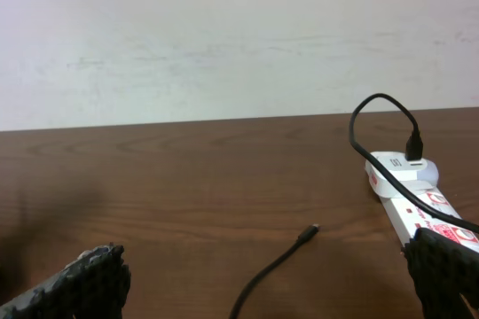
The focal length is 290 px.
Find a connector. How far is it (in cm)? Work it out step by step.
Pixel: (414, 145)
Edges: (414, 131), (414, 159)
Apparent size = 159 − 131 = 28 px
Real size ≈ 3.2 cm
Distance = focal length × real size / apparent size = 290 × 3.2 / 28 = 33.1 cm
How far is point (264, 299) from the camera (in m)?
0.26
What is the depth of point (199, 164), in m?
0.47
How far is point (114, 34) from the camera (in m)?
0.55
